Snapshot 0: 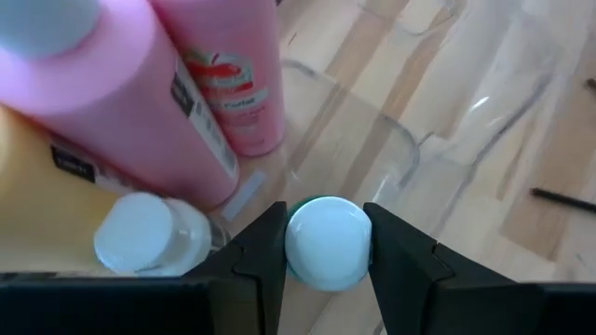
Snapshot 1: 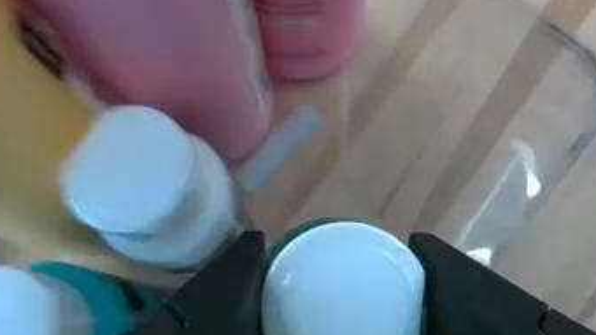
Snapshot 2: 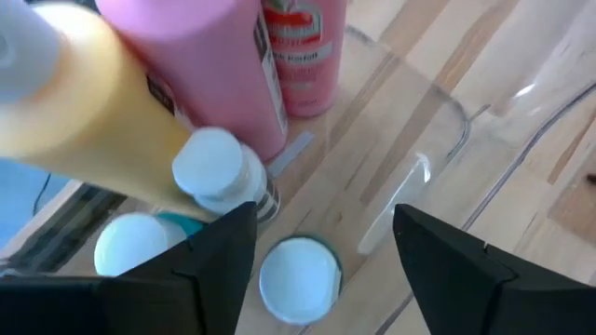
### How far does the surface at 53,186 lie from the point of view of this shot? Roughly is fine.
23 cm

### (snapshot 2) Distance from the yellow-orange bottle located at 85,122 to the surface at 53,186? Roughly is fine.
19 cm

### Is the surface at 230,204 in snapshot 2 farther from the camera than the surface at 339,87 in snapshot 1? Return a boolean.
false

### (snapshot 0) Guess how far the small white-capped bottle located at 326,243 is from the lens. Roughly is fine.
9 cm

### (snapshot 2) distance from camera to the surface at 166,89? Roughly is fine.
11 cm

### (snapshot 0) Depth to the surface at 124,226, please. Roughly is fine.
11 cm

